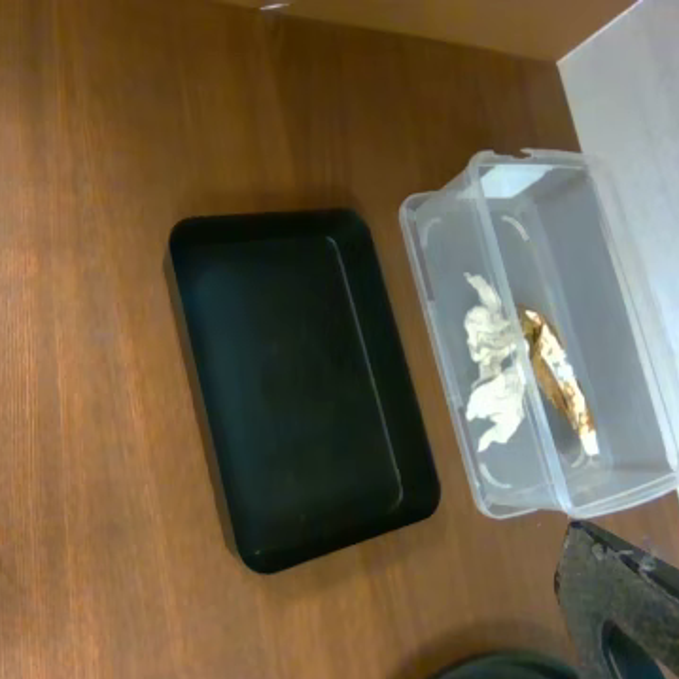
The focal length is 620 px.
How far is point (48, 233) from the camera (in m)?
0.467
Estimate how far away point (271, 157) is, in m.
0.569
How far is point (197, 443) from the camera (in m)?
0.477
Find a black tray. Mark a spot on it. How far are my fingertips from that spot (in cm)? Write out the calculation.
Where the fingertips would meet: at (261, 558), depth ~ 9.5 cm
Black tray: at (326, 473), depth ~ 51.6 cm
Forward = object depth - fingertip depth = 51.6 - 9.5 = 42.1 cm
Right of the fingertips ~ 5.0 cm
Down from the fingertips ~ 7.8 cm
Straight-line distance = sqrt(forward**2 + right**2 + down**2) = sqrt(42.1**2 + 5.0**2 + 7.8**2) = 43.1 cm
